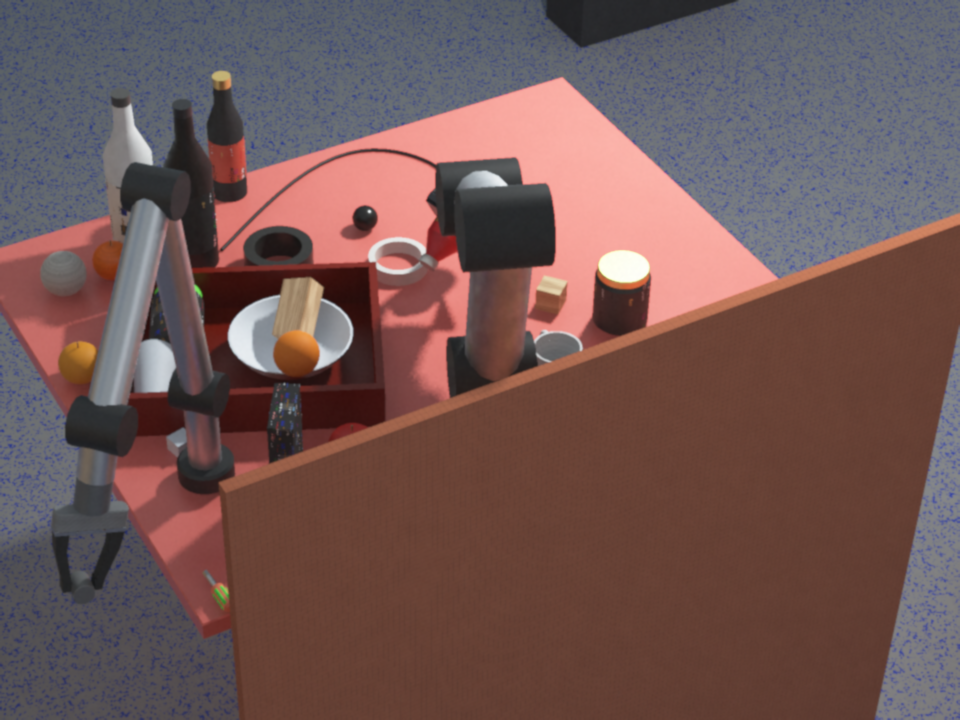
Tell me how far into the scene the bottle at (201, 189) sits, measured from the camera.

Estimated at 3.28m.

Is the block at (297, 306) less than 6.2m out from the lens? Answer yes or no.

Yes

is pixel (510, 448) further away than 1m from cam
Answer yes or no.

Yes

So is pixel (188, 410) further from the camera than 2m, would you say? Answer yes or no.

Yes

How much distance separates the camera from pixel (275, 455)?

Close to 2.89m.

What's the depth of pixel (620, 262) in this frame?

About 3.25m.

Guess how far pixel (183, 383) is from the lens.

2.88m from the camera.

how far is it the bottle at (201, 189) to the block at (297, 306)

Somewhere around 0.25m.

